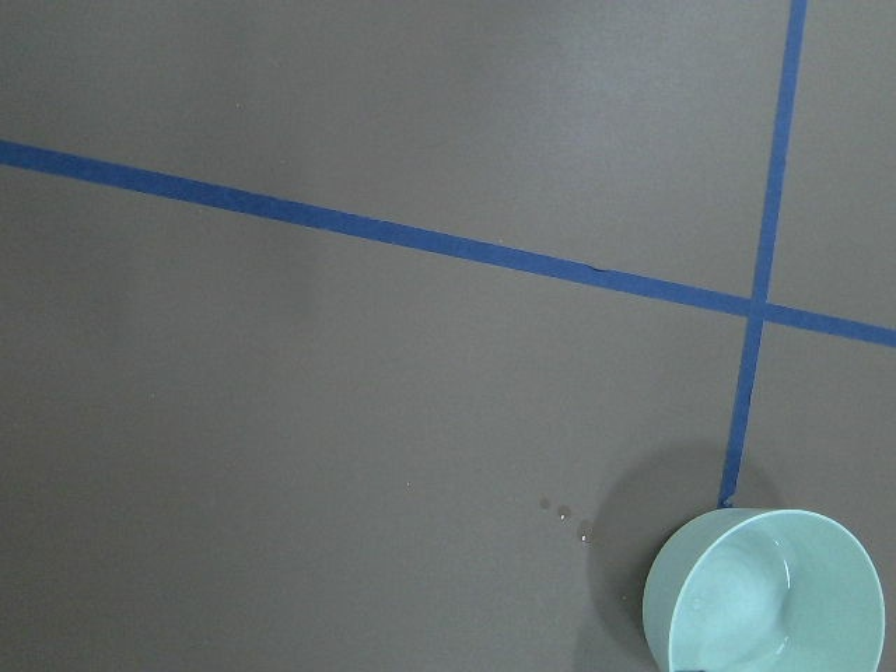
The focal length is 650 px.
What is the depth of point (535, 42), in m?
0.320
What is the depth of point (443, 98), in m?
0.312
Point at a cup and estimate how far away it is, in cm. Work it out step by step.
Location: (753, 588)
Edges: (646, 590), (881, 590)
Span in the image = 881 - 646 = 235 px
True span: about 11.3 cm
Distance = focal length * true span / span in the image = 650 * 11.3 / 235 = 31.3 cm
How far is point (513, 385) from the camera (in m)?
0.322
